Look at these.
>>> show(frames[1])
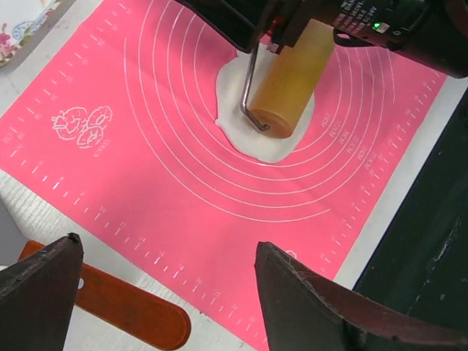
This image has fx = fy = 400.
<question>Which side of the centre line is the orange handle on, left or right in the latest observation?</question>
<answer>Left</answer>
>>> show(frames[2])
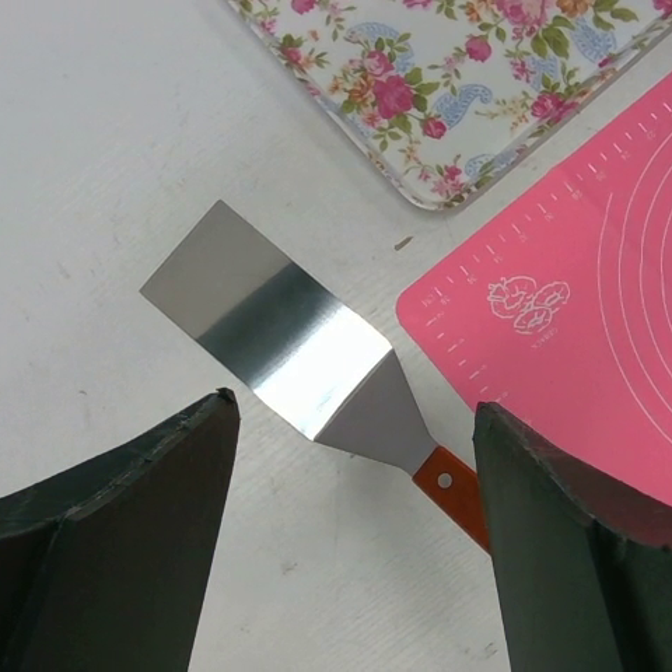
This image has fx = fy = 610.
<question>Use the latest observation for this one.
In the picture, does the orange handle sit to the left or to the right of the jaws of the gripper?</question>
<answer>Right</answer>
